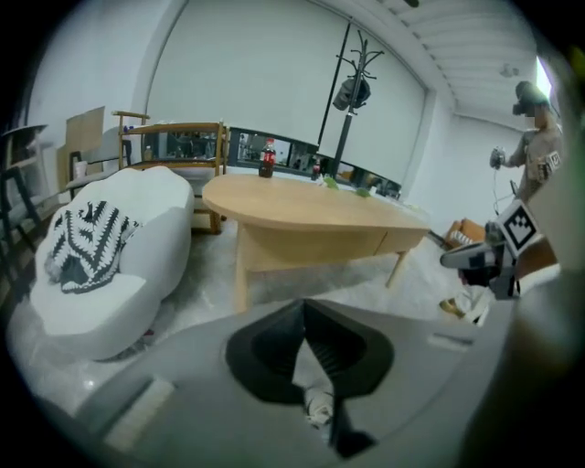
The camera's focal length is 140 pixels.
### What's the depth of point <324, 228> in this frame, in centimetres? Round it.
24 centimetres.

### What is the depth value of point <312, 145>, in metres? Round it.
Point <312, 145> sits about 1.42 metres away.

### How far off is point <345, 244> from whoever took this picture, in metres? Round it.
Somewhere near 0.33 metres.

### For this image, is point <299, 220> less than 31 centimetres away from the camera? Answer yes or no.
yes

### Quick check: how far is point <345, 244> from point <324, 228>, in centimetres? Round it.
The distance is about 12 centimetres.

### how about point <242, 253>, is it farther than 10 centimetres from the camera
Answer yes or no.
yes

